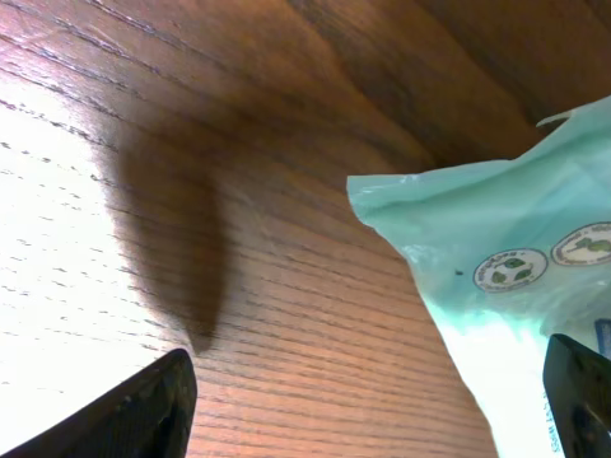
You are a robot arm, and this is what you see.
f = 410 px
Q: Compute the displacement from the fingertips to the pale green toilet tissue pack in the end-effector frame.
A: Right 5.4 cm, up 2.9 cm and forward 1.3 cm.
